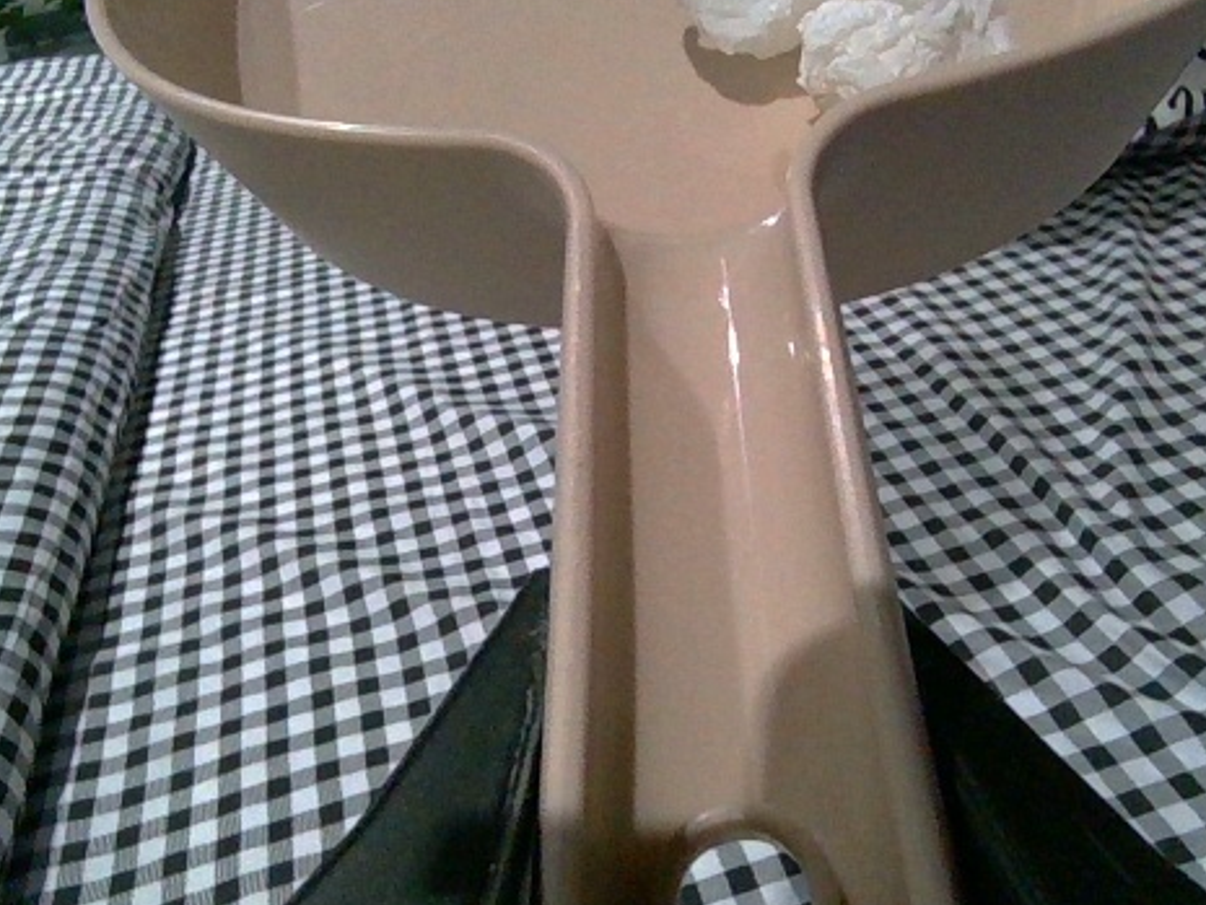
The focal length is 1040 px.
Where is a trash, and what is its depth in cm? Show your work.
Location: (846, 6)
Opposite edges: (693, 28), (1001, 15)
Span in the image = √((1001 − 693)² + (28 − 15)²) = 308 px
Physical span ≈ 6.1 cm
Distance from the camera = focal length × physical span / span in the image = 1040 × 6.1 / 308 = 20.6 cm
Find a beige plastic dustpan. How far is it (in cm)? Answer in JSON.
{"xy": [437, 40], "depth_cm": 23.0}
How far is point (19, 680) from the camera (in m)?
0.45
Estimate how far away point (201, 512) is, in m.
0.62
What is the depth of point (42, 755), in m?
0.47
